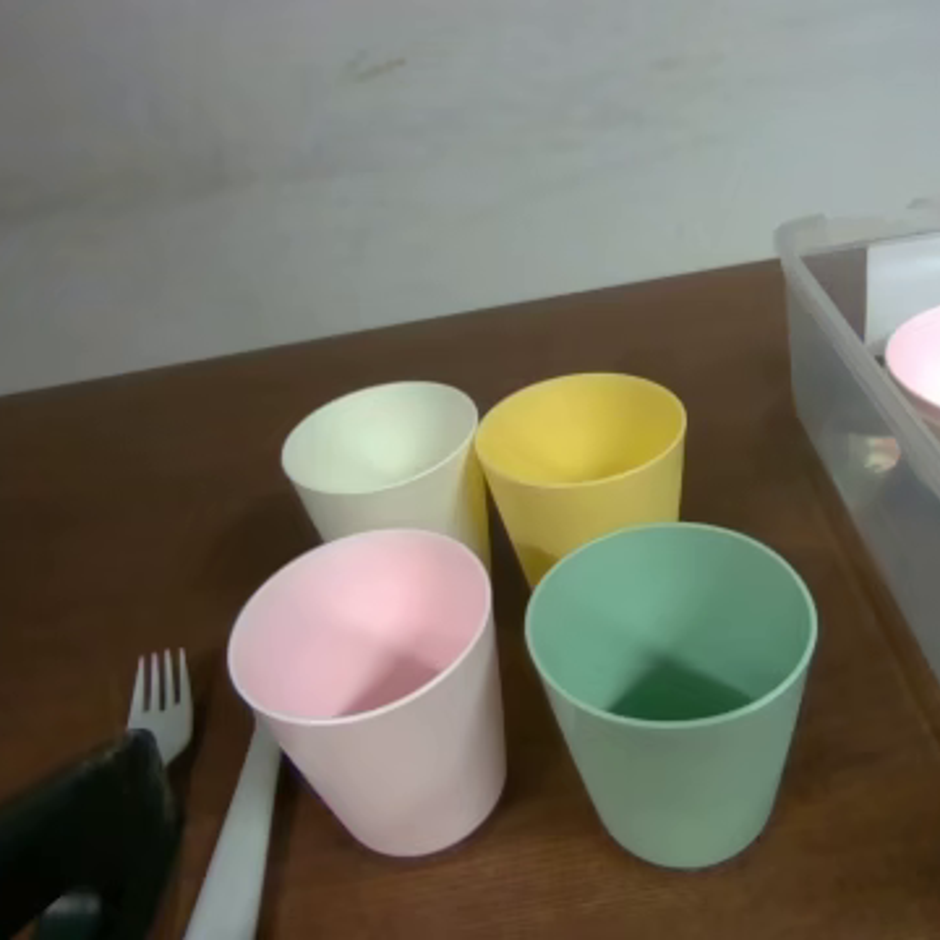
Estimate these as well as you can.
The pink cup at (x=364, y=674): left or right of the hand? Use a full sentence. The pink cup at (x=364, y=674) lies to the gripper's left.
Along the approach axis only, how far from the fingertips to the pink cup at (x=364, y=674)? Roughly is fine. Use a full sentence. Along the tool axis, the pink cup at (x=364, y=674) sits beyond the tool tip by 157 millimetres.
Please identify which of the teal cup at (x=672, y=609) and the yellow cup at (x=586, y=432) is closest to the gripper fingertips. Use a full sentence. Among the teal cup at (x=672, y=609) and the yellow cup at (x=586, y=432), the end effector's fingertips are closer to the teal cup.
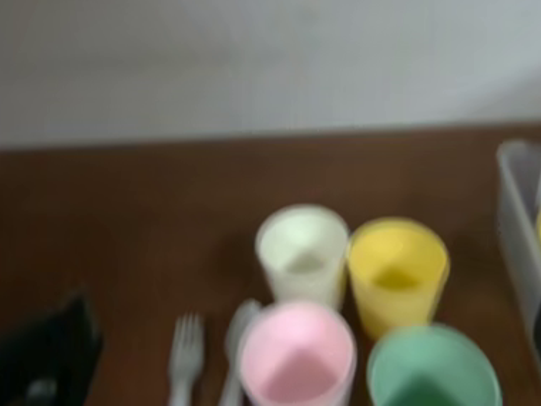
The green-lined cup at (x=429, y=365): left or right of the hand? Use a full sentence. The green-lined cup at (x=429, y=365) lies to the gripper's right.
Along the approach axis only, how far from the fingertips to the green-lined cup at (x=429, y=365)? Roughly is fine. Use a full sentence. Along the tool axis, the green-lined cup at (x=429, y=365) sits beyond the tool tip by 154 millimetres.
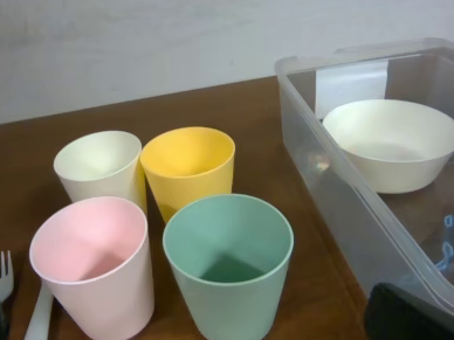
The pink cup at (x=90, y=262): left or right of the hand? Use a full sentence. The pink cup at (x=90, y=262) lies to the gripper's left.
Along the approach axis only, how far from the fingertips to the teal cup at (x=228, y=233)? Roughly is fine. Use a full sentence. Along the tool axis, the teal cup at (x=228, y=233) sits beyond the tool tip by 152 millimetres.
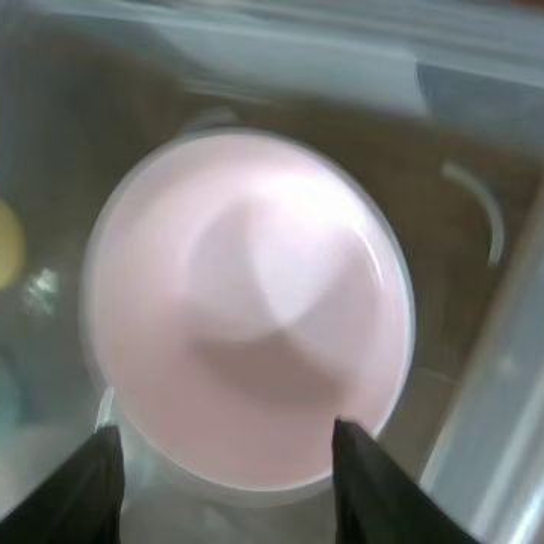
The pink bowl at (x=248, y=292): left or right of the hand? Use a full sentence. The pink bowl at (x=248, y=292) lies to the gripper's right.
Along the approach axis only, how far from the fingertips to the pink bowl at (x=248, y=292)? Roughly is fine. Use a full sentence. Along the tool axis, the pink bowl at (x=248, y=292) sits beyond the tool tip by 115 millimetres.
